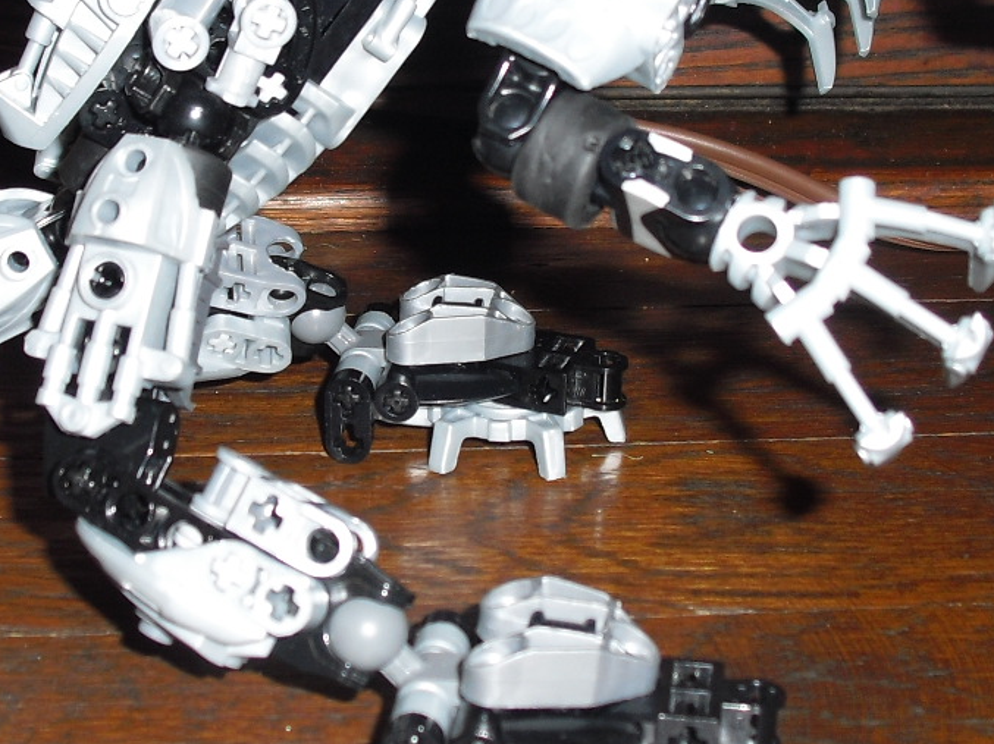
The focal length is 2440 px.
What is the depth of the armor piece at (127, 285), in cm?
30.6
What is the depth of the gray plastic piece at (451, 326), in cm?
40.3
